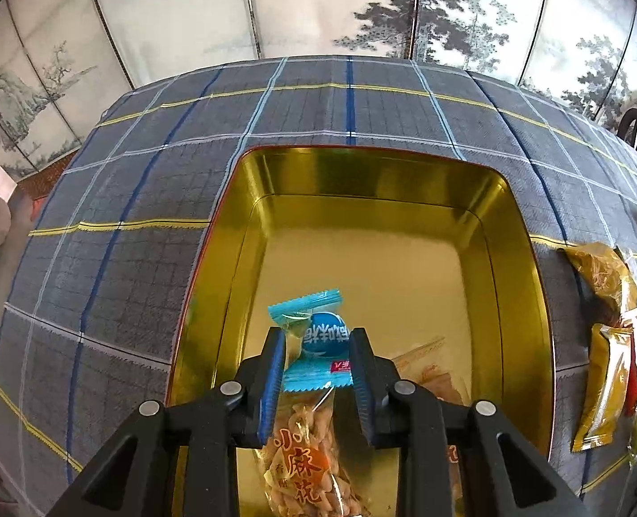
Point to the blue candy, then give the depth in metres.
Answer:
[318, 342], 0.124 metres

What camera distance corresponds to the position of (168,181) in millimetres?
228

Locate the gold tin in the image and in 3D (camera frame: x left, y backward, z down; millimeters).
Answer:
[514,213], at (-120, -136, -28)

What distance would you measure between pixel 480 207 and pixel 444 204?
0.028 m

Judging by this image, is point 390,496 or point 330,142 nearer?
point 390,496

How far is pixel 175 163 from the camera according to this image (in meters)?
0.241

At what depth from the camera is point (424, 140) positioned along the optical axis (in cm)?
23.8

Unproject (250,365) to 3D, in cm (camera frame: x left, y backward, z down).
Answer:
(2.4, -9.1, 3.8)

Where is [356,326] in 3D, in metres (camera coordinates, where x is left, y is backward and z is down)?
(-0.023, -0.159, 0.040)

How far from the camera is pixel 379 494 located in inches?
4.30

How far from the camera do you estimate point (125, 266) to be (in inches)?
7.31

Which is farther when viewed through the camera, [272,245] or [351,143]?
[351,143]

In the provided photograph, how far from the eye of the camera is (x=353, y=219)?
0.193m

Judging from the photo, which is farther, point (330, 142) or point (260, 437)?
point (330, 142)

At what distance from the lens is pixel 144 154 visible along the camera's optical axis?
0.257 meters

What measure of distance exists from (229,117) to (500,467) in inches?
13.65

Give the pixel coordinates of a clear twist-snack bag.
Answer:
(314, 476)

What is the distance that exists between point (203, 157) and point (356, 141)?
14.7 cm

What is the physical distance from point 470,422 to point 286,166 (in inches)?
6.68

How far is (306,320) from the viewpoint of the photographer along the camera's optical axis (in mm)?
139
